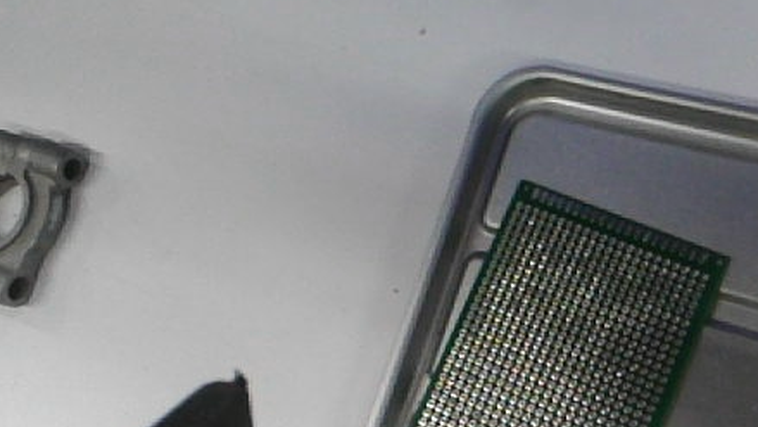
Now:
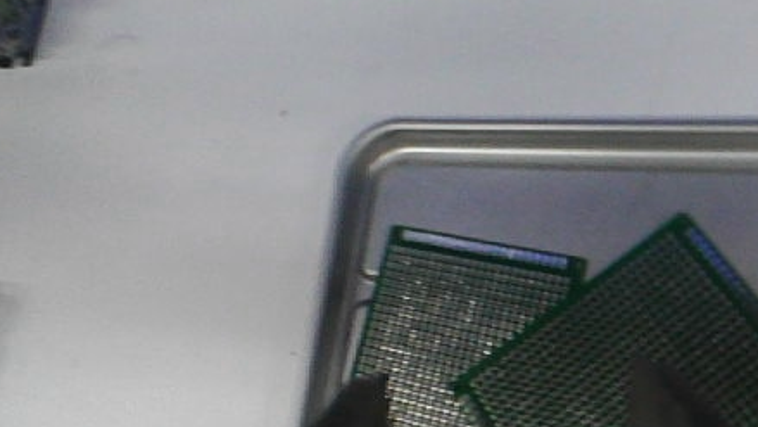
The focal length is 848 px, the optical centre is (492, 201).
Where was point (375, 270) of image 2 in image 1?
[496, 223]
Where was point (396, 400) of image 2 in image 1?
[499, 364]
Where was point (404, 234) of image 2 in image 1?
[534, 191]
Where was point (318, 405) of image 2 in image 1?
[416, 351]
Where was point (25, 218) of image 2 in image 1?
[134, 90]
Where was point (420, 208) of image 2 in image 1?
[555, 167]
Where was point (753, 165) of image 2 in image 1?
out of view
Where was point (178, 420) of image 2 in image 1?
[270, 334]
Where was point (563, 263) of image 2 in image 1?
[704, 257]
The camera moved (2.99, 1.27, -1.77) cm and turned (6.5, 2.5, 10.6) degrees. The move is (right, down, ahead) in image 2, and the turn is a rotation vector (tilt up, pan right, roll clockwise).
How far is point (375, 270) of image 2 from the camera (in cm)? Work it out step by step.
Same point in image 1: (496, 223)
Lens distortion: small
With the camera's turn undone = (496, 223) rotated by (-6.5, -2.5, -10.6) degrees = (472, 322)
Shift in x = 472 − 375 = 97 px
Pixels from centre = 472 − 492 = -20 px
Depth = (focal length × move right − pixels from centre × move ahead) / shift = (848 × 2.99 − (-20) × (-1.77)) / 97 = (2535.52 − 35.4) / 97 = 2500.12 / 97 = 25.8 cm
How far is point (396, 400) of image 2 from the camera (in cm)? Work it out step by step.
Same point in image 1: (499, 364)
Lens distortion: small
With the camera's turn undone = (499, 364) rotated by (-6.5, -2.5, -10.6) degrees = (502, 465)
Shift in x = 502 − 396 = 106 px
Pixels from centre = 502 − 492 = 10 px
Depth = (focal length × move right − pixels from centre × move ahead) / shift = (848 × 2.99 − 10 × (-1.77)) / 106 = (2535.52 − (-17.7)) / 106 = 2553.22 / 106 = 24.1 cm
